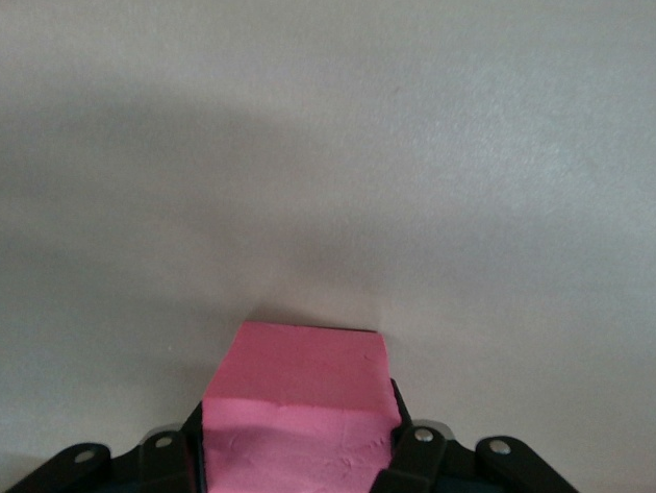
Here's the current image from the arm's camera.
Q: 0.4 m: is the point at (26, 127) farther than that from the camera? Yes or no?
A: no
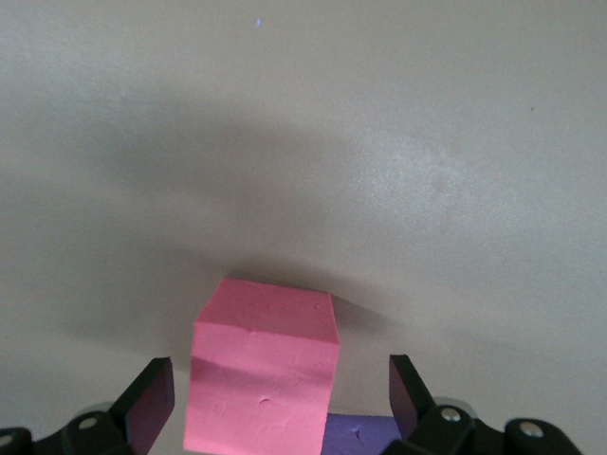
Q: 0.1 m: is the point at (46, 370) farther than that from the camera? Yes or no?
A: yes
